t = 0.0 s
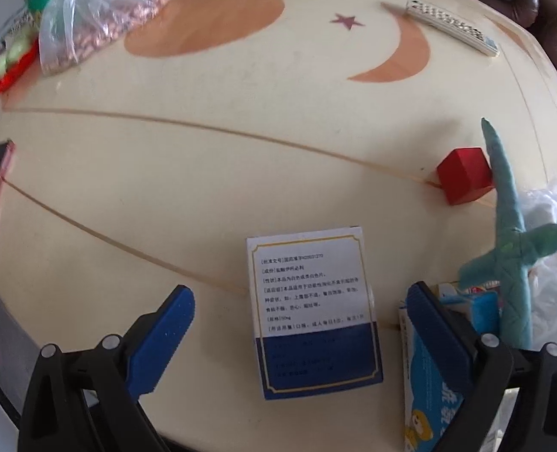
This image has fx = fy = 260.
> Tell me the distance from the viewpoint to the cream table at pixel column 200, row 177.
Approximately 16.7 cm
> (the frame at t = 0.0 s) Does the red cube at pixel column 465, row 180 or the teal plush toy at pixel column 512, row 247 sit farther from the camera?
The red cube
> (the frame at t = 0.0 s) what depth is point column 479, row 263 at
Approximately 10.7 cm
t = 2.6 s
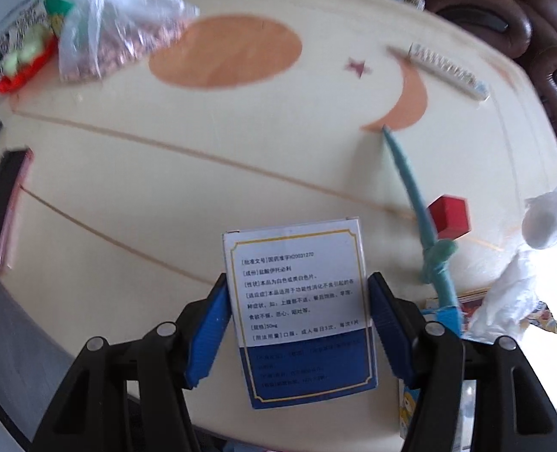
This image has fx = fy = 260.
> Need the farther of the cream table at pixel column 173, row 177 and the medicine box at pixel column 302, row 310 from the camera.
The cream table
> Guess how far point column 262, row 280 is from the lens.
Approximately 10.8 cm
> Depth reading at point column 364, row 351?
Approximately 10.4 cm
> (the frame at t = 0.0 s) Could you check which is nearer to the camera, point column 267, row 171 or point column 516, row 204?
Point column 516, row 204
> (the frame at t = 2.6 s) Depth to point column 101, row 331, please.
Approximately 17.0 cm
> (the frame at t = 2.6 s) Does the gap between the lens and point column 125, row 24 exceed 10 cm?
Yes
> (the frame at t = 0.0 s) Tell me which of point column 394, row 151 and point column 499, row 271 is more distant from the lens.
Point column 394, row 151
